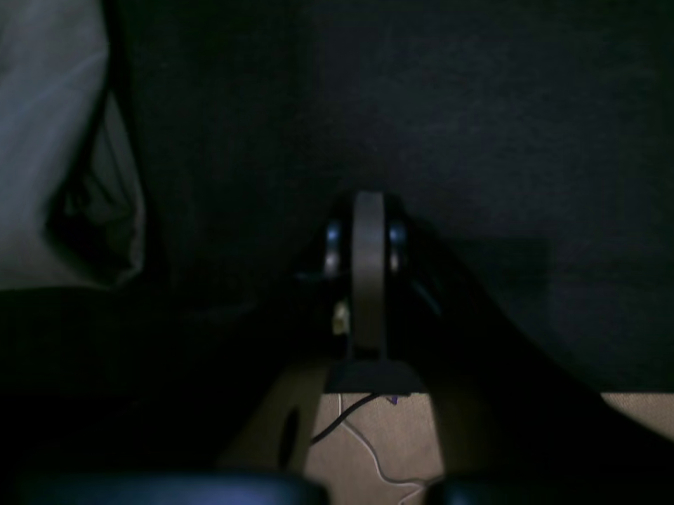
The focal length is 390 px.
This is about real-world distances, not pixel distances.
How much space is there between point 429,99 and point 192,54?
0.09 metres

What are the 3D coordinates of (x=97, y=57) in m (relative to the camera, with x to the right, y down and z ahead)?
(-0.093, -0.076, 0.160)

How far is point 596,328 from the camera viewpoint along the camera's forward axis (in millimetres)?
140

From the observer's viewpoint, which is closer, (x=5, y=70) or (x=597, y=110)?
(x=597, y=110)

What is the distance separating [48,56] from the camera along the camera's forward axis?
16.5 centimetres

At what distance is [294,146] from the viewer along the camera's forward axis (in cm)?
15.4

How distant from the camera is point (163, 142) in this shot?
16.8cm

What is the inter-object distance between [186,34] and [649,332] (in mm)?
212

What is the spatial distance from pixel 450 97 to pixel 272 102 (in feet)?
0.22

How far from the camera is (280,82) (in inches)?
5.85

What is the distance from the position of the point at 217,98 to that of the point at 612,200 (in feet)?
0.50

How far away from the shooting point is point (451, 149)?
5.45 inches

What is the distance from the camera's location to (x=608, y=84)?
0.12 metres

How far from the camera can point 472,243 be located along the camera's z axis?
0.475 feet

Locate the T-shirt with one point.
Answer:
(1, 175)

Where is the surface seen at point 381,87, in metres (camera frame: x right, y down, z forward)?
(0.017, -0.060, 0.139)
